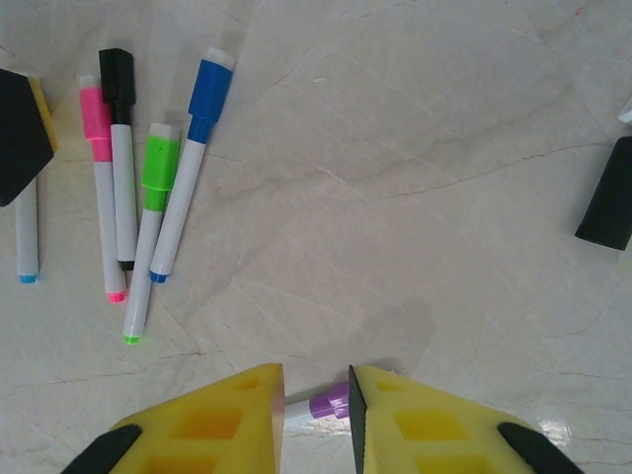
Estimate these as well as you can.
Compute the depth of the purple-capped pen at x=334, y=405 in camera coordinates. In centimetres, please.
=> Approximately 17.4 centimetres.
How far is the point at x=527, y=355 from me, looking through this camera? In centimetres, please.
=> Somewhere near 15.8 centimetres.
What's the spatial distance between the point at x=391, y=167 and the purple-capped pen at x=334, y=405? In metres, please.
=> I get 0.108 metres.
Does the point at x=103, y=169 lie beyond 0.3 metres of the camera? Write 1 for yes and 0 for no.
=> 0
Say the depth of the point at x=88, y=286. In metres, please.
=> Maybe 0.215 metres.
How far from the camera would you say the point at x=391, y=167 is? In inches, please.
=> It's 6.5 inches away.
